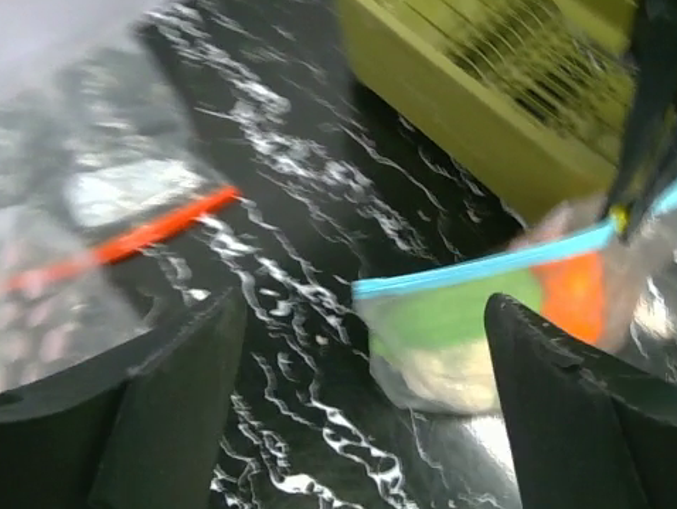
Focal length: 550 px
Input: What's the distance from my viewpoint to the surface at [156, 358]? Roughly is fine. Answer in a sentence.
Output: The camera is 10cm from the surface at [156, 358].
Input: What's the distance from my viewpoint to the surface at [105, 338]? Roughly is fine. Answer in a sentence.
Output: The camera is 45cm from the surface at [105, 338].
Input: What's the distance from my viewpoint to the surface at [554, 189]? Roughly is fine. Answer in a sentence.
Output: The camera is 41cm from the surface at [554, 189].
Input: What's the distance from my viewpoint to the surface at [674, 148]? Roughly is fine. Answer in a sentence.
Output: The camera is 25cm from the surface at [674, 148].
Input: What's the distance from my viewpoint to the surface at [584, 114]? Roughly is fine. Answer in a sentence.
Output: The camera is 54cm from the surface at [584, 114].
